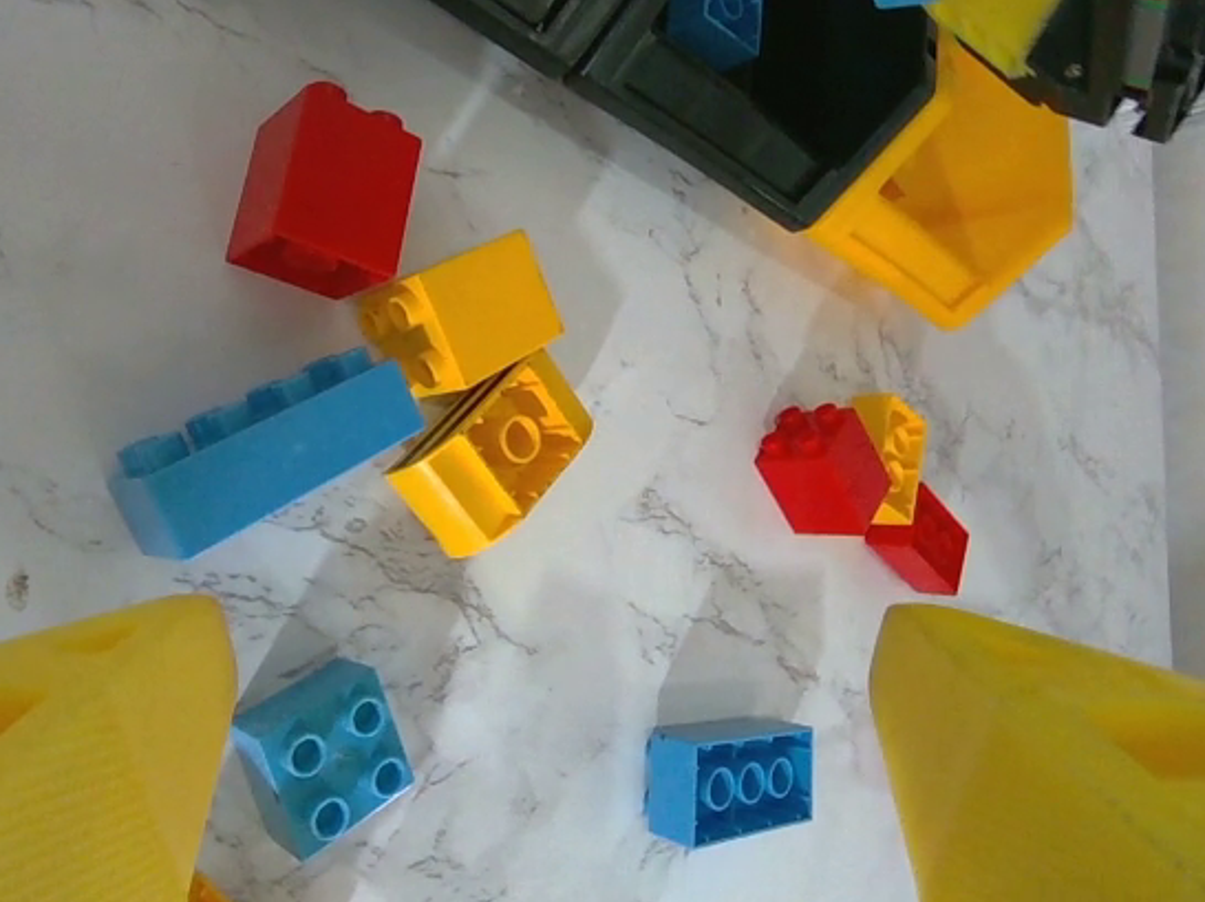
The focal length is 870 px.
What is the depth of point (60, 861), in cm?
6.5
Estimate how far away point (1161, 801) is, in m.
0.057
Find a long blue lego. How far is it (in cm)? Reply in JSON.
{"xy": [716, 5], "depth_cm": 31.4}
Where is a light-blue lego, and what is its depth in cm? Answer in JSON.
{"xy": [323, 759], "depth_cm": 19.3}
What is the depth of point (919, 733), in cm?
8.4
